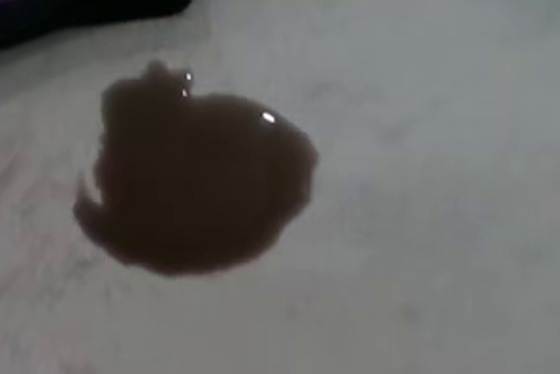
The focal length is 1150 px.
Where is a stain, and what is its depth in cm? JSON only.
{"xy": [204, 178], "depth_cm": 30.6}
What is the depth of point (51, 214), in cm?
30.9
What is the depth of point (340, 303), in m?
0.292
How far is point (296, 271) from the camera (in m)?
0.296
